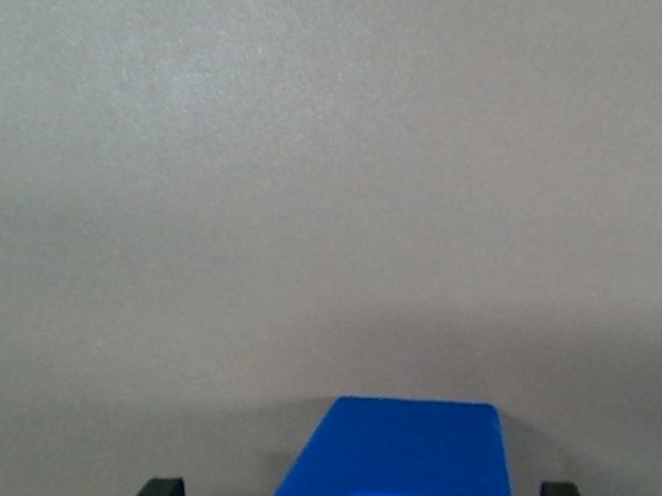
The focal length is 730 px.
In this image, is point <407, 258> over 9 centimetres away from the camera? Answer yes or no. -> yes
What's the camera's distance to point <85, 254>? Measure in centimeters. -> 20.4
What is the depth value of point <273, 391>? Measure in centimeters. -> 19.9
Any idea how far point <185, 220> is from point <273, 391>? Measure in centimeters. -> 5.2
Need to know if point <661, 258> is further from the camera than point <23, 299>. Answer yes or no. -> no
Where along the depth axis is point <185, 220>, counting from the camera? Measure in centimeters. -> 19.9
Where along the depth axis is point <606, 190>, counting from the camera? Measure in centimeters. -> 18.2
